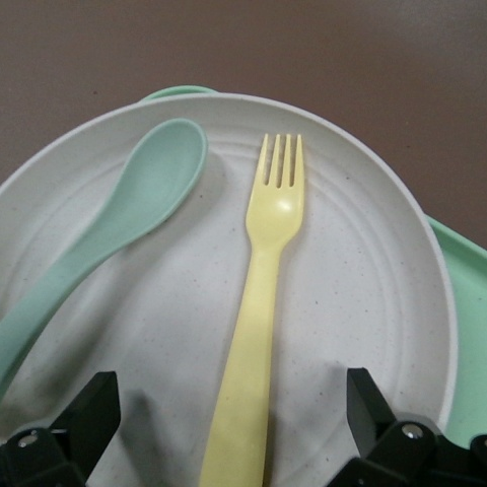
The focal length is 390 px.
What is the two-direction offset between the gripper axis and the plate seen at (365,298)?
A. right 0.05m, then down 0.04m B. left 0.05m, then up 0.04m C. left 0.05m, then down 0.04m D. right 0.05m, then up 0.04m
Answer: D
sideways move needed to align with the spoon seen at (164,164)?
A. left 0.03m B. right 0.03m
Answer: A
Along the gripper's pointing direction, would the spoon lie beyond a 0.008m advance?
A. Yes B. No
Answer: A
In this image, how far are the gripper's fingertips from the fork? (Unit: m) A rough figure will do.
Answer: 0.03m.
